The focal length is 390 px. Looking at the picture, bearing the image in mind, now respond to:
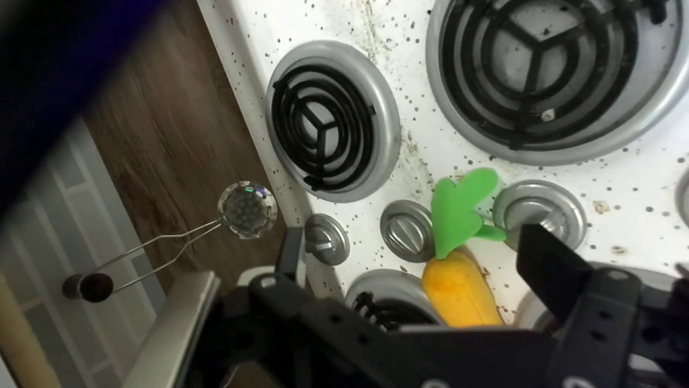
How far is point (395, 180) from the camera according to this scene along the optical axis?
0.309 meters

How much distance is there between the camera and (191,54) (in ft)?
1.206

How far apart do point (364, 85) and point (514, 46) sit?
0.345ft

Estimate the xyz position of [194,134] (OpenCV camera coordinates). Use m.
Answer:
(-0.137, -0.055, 0.363)

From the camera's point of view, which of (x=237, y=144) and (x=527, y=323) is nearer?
(x=527, y=323)

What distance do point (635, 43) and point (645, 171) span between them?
0.066m

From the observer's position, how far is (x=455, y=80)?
9.55 inches

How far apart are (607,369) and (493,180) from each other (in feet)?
0.646

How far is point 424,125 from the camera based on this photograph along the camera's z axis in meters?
0.278

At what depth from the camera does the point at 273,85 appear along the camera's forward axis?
13.12 inches

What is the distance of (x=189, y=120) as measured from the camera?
0.361m

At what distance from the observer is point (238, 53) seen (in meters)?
0.367

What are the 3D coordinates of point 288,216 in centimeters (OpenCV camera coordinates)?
(-5.6, 2.3, 40.4)

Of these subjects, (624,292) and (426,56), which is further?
(426,56)

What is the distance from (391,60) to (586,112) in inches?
5.06

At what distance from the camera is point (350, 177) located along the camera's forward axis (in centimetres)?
31.7

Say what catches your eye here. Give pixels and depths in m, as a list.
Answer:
- hanging utensil (247, 209): 0.303 m
- carrot (461, 291): 0.268 m
